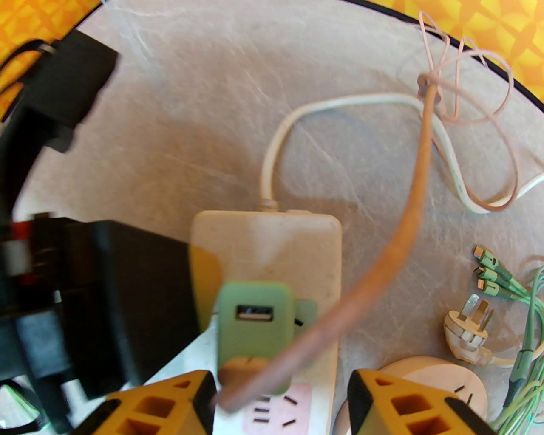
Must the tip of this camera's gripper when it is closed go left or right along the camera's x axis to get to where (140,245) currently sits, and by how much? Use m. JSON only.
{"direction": "left", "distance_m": 0.045}

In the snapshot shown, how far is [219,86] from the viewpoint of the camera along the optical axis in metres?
0.204

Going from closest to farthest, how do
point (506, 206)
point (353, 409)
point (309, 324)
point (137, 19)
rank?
point (353, 409) → point (309, 324) → point (506, 206) → point (137, 19)

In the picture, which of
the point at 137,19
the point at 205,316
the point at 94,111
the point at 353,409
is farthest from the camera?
the point at 137,19

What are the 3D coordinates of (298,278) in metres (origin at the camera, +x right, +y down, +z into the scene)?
(0.013, 0.022, 0.136)

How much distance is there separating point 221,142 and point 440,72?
21.5 cm

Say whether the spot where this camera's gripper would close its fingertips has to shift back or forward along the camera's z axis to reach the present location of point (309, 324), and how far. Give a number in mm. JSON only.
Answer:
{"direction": "forward", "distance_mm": 39}

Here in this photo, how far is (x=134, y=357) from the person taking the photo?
7.9 centimetres

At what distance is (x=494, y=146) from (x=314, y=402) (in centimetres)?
24.3

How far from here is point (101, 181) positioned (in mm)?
192

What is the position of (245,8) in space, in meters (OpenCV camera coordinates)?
(-0.030, -0.244, 0.234)

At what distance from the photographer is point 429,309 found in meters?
0.156

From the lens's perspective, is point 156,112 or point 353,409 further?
point 156,112

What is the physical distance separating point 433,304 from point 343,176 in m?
0.103

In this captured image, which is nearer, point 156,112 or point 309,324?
point 309,324

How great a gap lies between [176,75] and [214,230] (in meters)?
0.163

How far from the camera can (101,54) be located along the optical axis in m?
0.081

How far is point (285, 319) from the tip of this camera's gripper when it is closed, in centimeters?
2.0

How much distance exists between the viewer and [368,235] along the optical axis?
0.170 meters

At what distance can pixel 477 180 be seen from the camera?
174 mm

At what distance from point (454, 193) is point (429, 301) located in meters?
0.080

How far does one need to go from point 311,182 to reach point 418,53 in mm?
188

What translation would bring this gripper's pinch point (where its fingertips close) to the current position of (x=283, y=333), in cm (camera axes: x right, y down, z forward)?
(0.2, -1.5, 0.1)

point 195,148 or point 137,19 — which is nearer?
point 195,148

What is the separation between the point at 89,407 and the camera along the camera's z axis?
0.151 metres

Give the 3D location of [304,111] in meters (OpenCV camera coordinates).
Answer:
(0.024, -0.087, 0.193)

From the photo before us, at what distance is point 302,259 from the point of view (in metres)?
0.138
